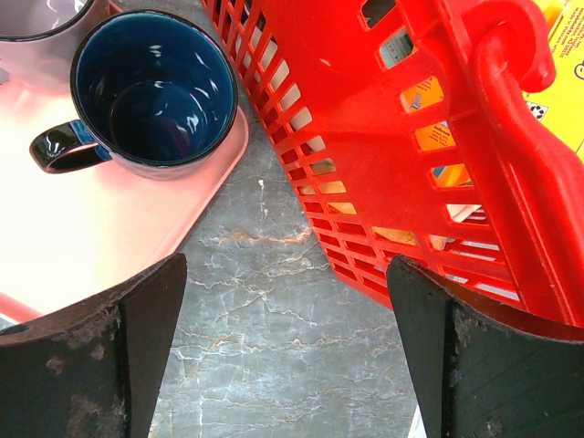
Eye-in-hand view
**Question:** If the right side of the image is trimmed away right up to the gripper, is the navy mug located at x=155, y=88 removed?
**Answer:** No.

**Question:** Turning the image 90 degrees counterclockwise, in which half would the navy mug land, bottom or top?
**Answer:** Bottom.

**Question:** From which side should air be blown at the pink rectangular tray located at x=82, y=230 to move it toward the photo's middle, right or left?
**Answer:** Left.

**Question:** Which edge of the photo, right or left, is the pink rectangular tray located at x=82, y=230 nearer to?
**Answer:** Left.

